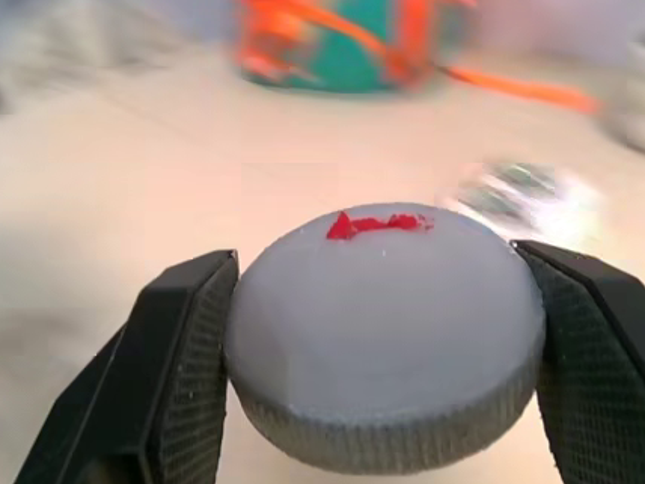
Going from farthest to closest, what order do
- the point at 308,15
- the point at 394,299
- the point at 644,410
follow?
the point at 308,15
the point at 394,299
the point at 644,410

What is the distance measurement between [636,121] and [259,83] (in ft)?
1.334

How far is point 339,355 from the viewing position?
79 mm

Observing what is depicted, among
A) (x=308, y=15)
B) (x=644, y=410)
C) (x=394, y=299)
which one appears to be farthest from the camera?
(x=308, y=15)

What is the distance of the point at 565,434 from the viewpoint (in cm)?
7.8

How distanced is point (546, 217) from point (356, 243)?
32.1 centimetres

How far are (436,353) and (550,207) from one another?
0.345 metres

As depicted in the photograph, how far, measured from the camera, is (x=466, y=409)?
0.072 meters

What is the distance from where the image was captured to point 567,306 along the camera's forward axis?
79mm

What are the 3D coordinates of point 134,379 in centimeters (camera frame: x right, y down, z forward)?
(-2.0, 1.5, 6.6)

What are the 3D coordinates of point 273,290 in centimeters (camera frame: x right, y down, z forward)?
(-0.7, 0.7, 9.2)

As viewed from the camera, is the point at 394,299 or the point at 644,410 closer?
the point at 644,410

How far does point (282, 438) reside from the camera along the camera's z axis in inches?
3.08

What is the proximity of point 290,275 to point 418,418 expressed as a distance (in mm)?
32

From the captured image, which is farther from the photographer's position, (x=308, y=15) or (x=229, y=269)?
(x=308, y=15)

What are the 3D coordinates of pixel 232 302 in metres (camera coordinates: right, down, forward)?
(-0.014, 0.009, 0.094)

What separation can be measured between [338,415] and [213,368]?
0.064 feet

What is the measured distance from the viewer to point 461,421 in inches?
2.83

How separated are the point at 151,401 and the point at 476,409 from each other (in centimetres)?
3.8

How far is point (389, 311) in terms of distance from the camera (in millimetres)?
83

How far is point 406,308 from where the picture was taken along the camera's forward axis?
0.083 m

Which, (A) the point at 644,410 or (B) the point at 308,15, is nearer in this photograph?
(A) the point at 644,410

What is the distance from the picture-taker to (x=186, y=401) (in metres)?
0.069
